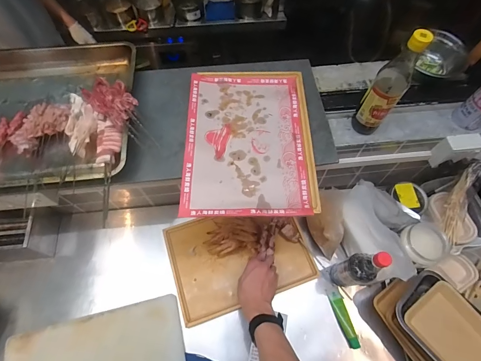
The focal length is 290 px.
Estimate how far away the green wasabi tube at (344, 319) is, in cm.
70.5
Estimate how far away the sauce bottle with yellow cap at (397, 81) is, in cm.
57.5
